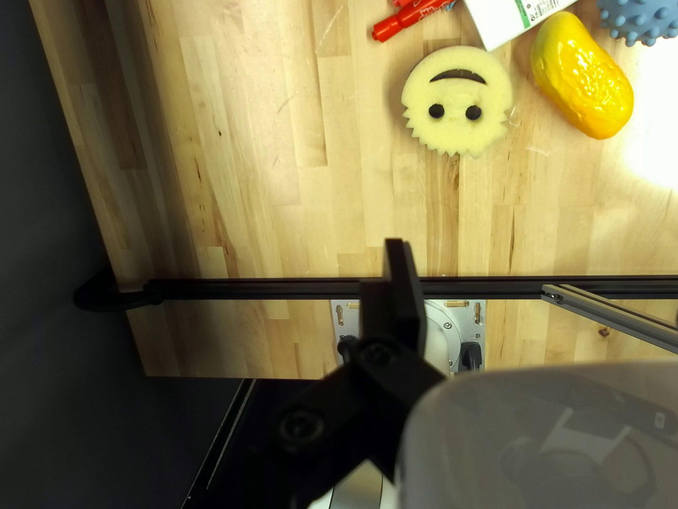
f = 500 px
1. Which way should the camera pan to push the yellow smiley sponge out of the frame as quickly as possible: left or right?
Left.
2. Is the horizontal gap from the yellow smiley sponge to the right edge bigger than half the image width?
No.
